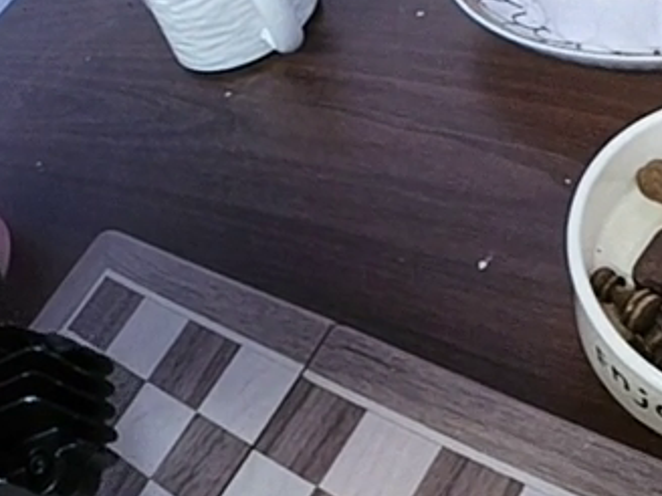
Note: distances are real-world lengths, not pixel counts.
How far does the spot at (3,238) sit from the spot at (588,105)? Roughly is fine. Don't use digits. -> thirty-three centimetres
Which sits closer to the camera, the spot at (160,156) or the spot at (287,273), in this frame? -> the spot at (287,273)
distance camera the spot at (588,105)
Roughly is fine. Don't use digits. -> thirty centimetres
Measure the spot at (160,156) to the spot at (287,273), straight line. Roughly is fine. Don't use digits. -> thirteen centimetres
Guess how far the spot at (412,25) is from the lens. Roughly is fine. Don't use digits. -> thirty-eight centimetres
